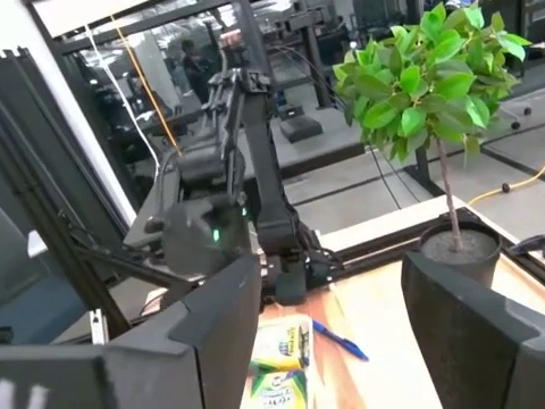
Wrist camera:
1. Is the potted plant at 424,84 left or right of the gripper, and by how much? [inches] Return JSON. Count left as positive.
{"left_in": -4.8}
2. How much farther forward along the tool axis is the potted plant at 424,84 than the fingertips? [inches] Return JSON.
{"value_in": 12.7}
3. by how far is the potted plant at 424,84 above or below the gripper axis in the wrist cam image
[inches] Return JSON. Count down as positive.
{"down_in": -1.5}
